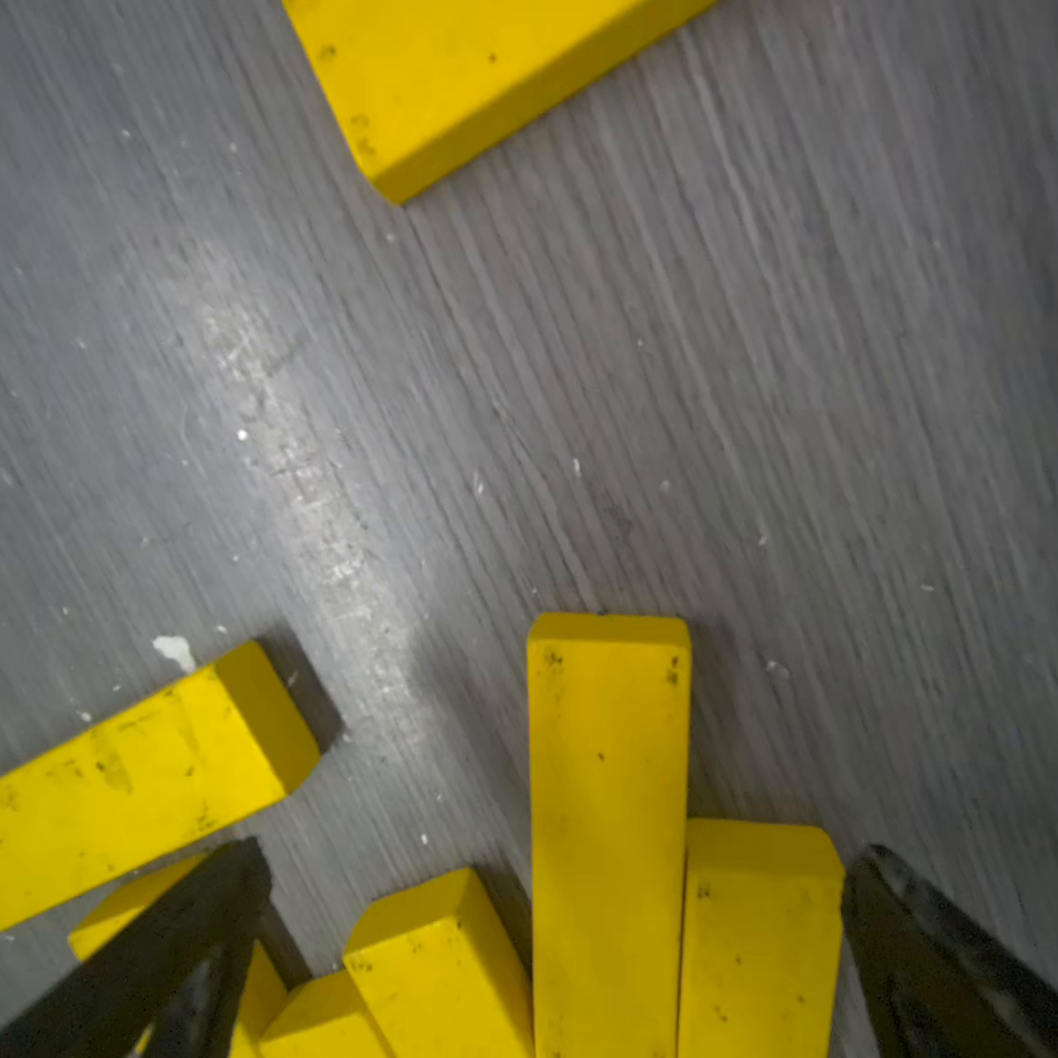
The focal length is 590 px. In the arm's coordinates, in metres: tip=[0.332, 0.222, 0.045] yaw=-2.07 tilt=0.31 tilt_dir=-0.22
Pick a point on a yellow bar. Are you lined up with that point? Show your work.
Yellow bar: pixel (764, 875)
Spot straight below the gripper: (592, 807)
Offset right in the picture ≈ 0.033 m
Offset up in the picture ≈ -0.012 m
Picture right, in the arm's axes = (cos(yaw), sin(yaw)) = (cos(-2.07), sin(-2.07)) = (-0.479, -0.878)
Picture up, in the arm's axes = (-sin(yaw), cos(yaw)) = (0.878, -0.479)
Move = offset right * picture right + offset up * picture up = 0.033 * (-0.479, -0.878) + (-0.012) * (0.878, -0.479) = (-0.026, -0.023) m
Target = tip + move = (0.332, 0.222) + (-0.026, -0.023) = (0.306, 0.199) m
Length of the move = sqrt((-0.026)^2 + (-0.023)^2) = 0.035 m
Lined up (within 0.02 m)? 0.035 >= 0.02, so no
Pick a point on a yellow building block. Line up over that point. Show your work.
Yellow building block: pixel (606, 666)
Spot straight below the gripper: (592, 807)
Offset right in the picture ≈ 0.003 m
Offset up in the picture ≈ 0.026 m
Picture right, in the arm's axes = (cos(yaw), sin(yaw)) = (cos(-2.07), sin(-2.07)) = (-0.479, -0.878)
Picture up, in the arm's axes = (-sin(yaw), cos(yaw)) = (0.878, -0.479)
Move = offset right * picture right + offset up * picture up = 0.003 * (-0.479, -0.878) + 0.026 * (0.878, -0.479) = (0.021, -0.015) m
Target = tip + move = (0.332, 0.222) + (0.021, -0.015) = (0.353, 0.207) m
Length of the move = sqrt(0.021^2 + (-0.015)^2) = 0.026 m
Lined up already (within 0.02 m)? 0.026 >= 0.02, so no
